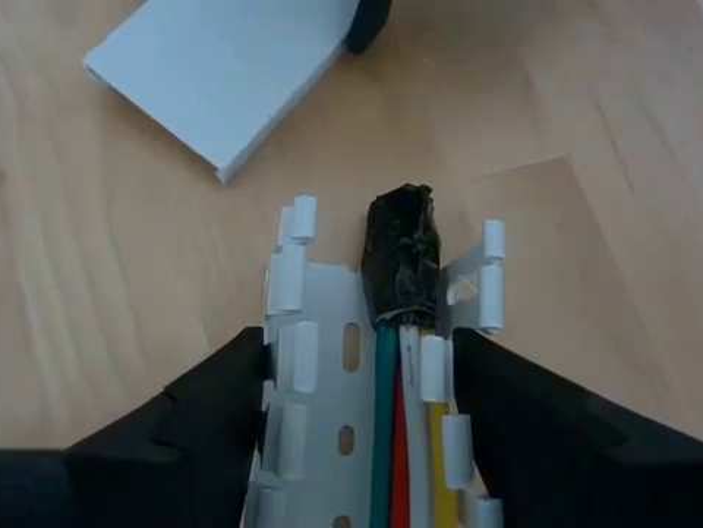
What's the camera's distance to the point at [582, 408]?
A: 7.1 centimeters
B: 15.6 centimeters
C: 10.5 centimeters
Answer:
A
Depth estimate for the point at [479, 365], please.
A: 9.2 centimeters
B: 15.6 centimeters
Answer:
A
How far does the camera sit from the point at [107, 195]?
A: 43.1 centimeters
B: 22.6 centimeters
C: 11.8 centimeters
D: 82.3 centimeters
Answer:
C
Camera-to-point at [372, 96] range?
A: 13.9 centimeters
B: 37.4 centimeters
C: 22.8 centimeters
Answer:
A
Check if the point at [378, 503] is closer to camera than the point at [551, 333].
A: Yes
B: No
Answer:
A
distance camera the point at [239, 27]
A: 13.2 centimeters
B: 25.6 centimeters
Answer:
A
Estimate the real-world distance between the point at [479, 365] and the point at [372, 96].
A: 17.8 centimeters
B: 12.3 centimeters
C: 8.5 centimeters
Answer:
C
